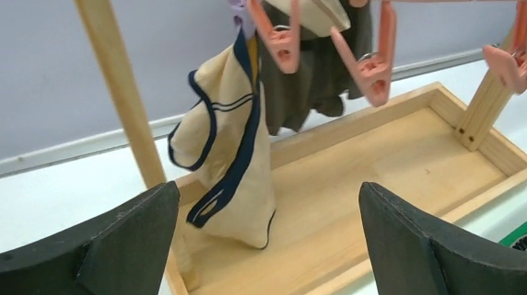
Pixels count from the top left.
Operator: If you swept your eyes up from the bottom edge of the picture, which of the purple clip at pixel <238, 1> or the pink clip at pixel <370, 73> would you come to first?
Robot: The pink clip.
Operator: If the image were displayed upside down on a monitor, which of the pink clip at pixel <370, 73> or the purple clip at pixel <238, 1> would a viewer see further up the screen?
Robot: The pink clip.
Operator: Would a person facing the camera see the pink clip at pixel <370, 73> to the left of the purple clip at pixel <238, 1>?
Robot: Yes.
